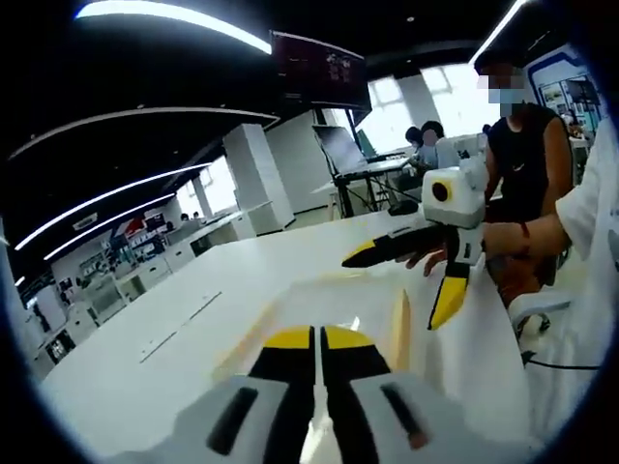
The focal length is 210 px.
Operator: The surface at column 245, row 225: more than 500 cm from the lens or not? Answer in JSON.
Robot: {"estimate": false}
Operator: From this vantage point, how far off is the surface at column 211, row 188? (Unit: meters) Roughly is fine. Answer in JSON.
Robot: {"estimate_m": 5.03}
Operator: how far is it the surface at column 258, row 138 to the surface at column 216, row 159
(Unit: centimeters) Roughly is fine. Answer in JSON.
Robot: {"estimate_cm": 151}
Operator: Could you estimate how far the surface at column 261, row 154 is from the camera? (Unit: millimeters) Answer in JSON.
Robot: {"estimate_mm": 4186}
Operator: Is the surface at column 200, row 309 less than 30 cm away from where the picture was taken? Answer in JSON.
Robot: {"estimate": false}
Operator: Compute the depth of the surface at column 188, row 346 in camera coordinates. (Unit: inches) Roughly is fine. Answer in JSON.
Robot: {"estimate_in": 11}
